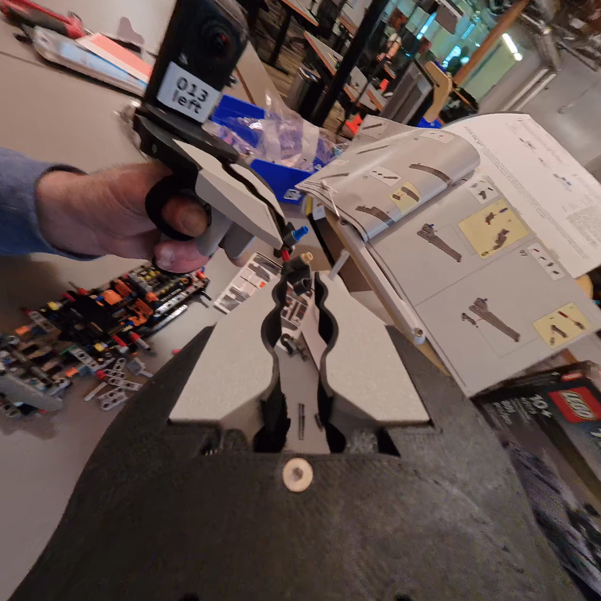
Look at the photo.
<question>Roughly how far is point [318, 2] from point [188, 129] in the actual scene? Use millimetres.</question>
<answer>Straight line: 6869 mm.</answer>
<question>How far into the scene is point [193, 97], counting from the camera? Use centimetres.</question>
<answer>The camera is 20.2 cm from point [193, 97].</answer>
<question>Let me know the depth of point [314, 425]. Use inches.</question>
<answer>Its depth is about 15.1 in.</answer>
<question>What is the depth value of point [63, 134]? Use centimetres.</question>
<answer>Around 42.3 cm.</answer>
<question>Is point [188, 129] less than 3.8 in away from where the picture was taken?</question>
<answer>No</answer>
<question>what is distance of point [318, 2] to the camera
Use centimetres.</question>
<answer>It's roughly 457.6 cm from the lens.</answer>
